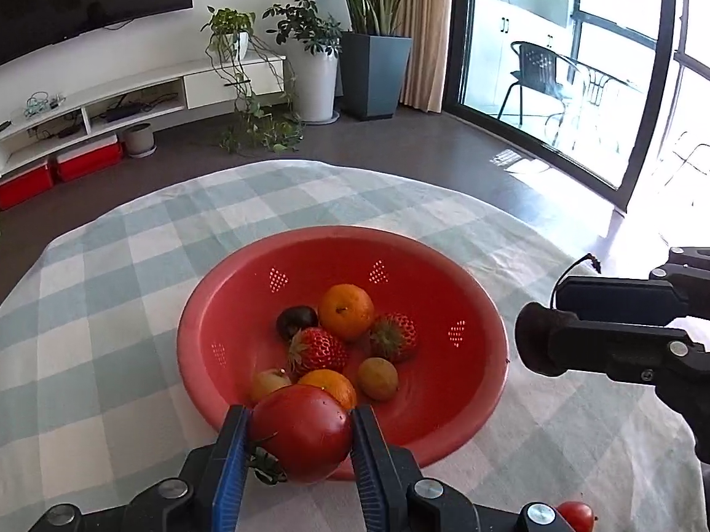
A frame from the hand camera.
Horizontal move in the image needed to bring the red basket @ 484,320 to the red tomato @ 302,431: left.
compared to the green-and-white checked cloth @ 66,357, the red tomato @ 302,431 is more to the right in this shot.
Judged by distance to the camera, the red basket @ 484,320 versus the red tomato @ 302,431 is farther.
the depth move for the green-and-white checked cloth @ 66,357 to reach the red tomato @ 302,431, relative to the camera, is closer
